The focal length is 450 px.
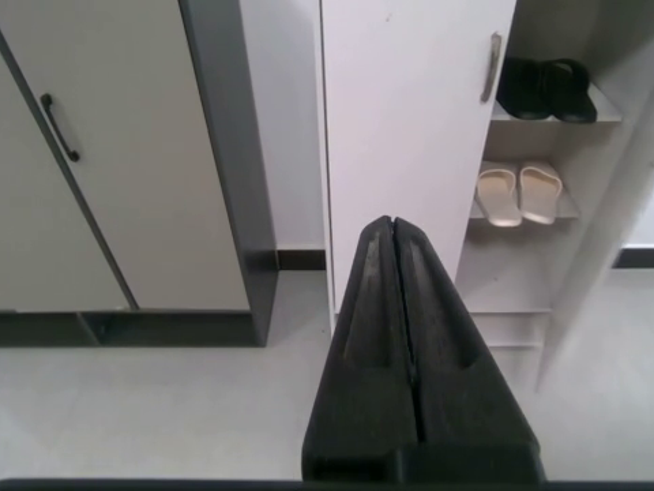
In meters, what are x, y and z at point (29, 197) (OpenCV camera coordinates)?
(-0.509, -0.083, 0.796)

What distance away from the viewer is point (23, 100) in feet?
2.223

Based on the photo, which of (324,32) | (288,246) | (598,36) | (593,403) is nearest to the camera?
(324,32)

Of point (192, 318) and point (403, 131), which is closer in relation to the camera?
point (403, 131)

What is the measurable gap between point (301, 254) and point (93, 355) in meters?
0.553

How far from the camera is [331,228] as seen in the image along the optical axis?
803 mm

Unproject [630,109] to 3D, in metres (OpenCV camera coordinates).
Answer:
(0.465, -0.209, 0.659)

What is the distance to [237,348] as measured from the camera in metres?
1.074

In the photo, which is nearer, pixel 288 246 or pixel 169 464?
pixel 169 464

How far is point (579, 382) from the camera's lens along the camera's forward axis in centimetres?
97.4

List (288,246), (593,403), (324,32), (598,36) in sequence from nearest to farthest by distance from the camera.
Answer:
(324,32), (598,36), (593,403), (288,246)

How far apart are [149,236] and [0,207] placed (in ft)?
0.821

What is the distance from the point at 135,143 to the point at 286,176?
0.410m

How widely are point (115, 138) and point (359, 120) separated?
376mm

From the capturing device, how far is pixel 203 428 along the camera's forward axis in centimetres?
94.9

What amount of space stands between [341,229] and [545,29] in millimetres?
538

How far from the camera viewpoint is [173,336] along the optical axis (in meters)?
1.071

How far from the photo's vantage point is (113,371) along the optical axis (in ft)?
3.439

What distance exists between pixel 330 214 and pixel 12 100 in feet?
1.641

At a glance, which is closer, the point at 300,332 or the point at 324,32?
the point at 324,32

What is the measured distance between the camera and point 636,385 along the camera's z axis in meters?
0.963

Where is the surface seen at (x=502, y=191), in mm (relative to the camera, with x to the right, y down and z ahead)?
(350, -108, 883)

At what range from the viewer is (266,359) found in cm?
105.2
